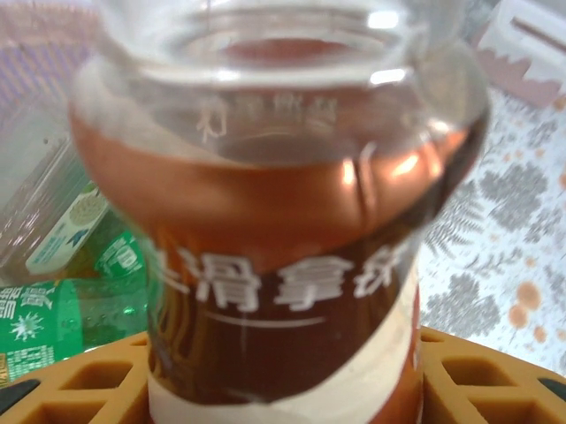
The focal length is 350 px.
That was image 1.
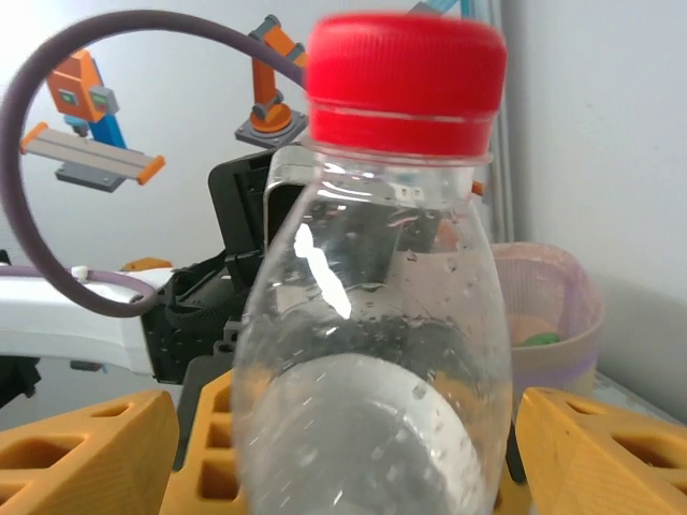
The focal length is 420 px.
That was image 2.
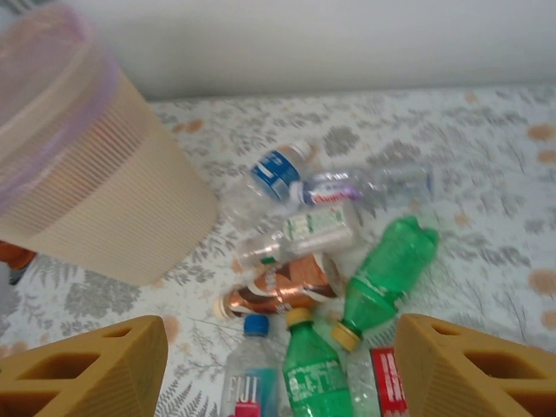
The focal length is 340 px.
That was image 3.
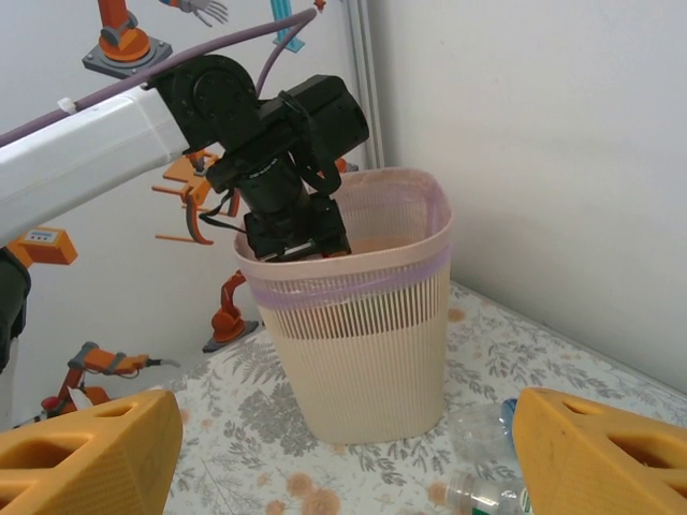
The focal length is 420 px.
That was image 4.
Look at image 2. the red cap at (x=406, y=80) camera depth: 0.071 metres
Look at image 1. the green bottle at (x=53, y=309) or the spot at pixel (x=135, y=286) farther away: the spot at pixel (x=135, y=286)
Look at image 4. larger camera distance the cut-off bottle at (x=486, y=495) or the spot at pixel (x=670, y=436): the cut-off bottle at (x=486, y=495)
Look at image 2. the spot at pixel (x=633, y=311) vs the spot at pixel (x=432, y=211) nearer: the spot at pixel (x=432, y=211)
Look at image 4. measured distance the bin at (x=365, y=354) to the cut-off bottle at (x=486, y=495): 0.191 metres
